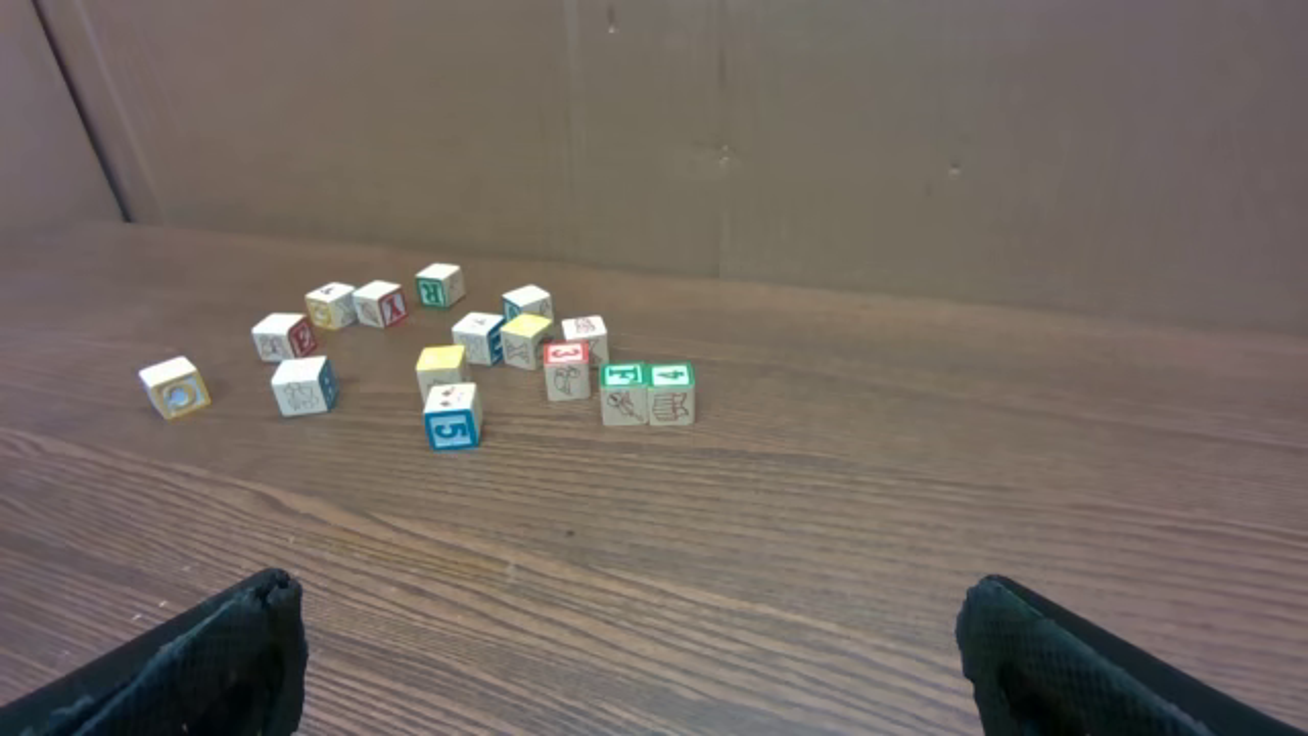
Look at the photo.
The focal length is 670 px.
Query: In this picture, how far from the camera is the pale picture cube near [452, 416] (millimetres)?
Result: 411 millimetres
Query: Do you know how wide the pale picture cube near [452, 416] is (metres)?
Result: 0.035 metres
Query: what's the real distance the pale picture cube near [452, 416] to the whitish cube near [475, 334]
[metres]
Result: 0.103 metres
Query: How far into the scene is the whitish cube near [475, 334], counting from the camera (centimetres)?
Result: 49.8 centimetres
